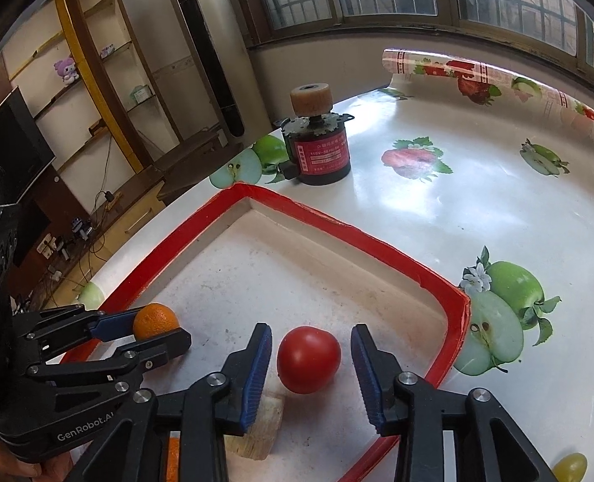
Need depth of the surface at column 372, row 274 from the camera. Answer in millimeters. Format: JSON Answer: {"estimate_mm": 154}
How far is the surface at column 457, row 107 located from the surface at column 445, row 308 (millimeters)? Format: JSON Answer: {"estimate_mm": 358}
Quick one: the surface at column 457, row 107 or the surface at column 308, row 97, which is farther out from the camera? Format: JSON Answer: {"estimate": "surface at column 457, row 107"}
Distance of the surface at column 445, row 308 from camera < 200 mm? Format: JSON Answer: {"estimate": true}
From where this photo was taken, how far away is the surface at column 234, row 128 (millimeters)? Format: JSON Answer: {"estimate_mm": 1699}
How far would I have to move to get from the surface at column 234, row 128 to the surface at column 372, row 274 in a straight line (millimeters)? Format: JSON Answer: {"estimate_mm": 1828}
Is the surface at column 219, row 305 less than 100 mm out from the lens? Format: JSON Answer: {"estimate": false}
